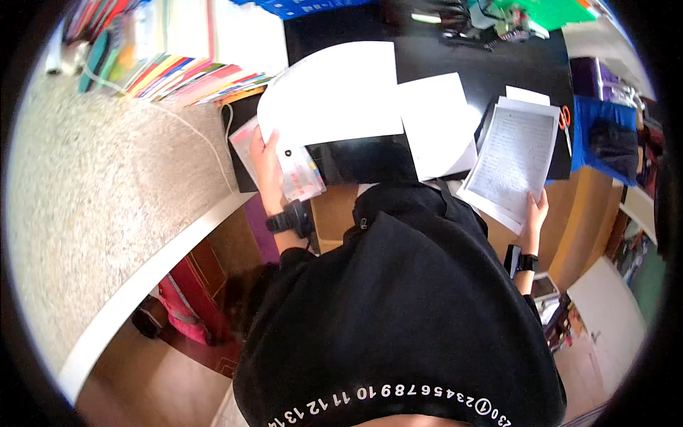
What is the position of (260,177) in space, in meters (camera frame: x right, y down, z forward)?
(-0.150, -0.056, 0.398)

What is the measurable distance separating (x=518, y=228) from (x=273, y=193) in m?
0.56

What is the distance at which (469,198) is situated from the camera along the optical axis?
1.635ft

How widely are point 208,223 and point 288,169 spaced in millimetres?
324

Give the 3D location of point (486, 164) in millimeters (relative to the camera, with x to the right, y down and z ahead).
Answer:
(404, -115, 487)

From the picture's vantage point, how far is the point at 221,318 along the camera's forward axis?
74.74 inches

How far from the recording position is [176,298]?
1.99 metres

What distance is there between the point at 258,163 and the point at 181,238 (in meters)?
0.36

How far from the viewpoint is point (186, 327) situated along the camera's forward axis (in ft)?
6.93

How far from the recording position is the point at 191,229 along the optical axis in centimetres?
54.4

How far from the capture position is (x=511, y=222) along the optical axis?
16.07 inches

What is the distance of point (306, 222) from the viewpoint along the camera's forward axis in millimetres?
393

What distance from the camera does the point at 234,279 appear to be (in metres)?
1.74

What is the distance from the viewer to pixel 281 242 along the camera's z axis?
411 mm

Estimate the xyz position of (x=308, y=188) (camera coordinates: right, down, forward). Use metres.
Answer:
(-0.096, -0.057, 0.685)
